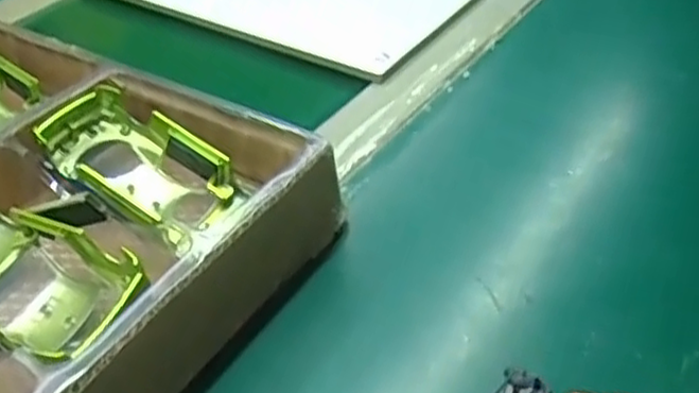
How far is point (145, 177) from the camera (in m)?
0.376
